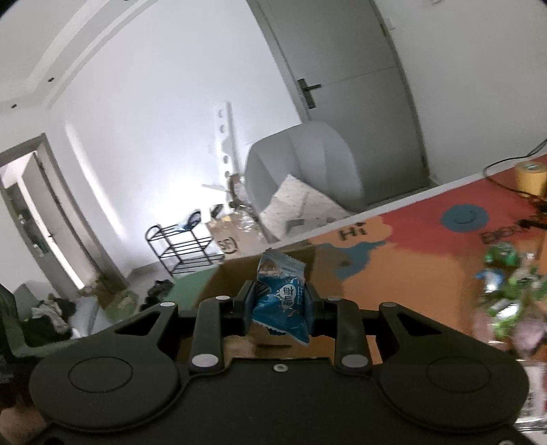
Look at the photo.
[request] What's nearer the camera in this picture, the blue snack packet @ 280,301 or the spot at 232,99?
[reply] blue snack packet @ 280,301
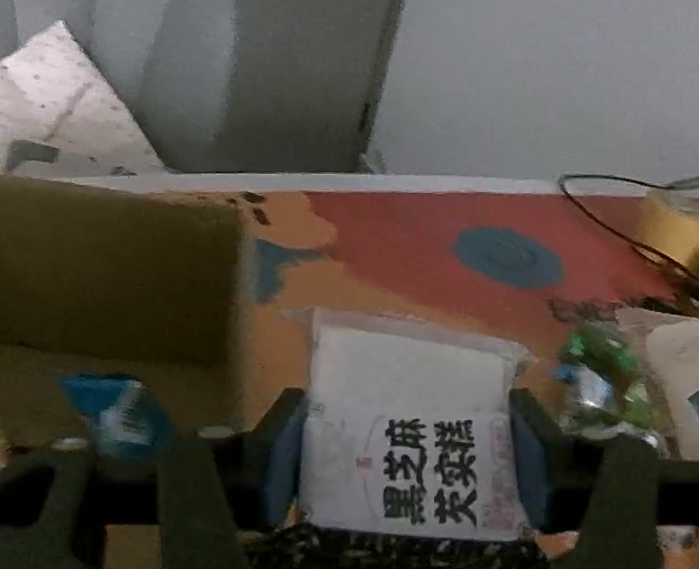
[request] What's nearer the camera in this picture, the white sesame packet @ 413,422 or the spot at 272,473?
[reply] spot at 272,473
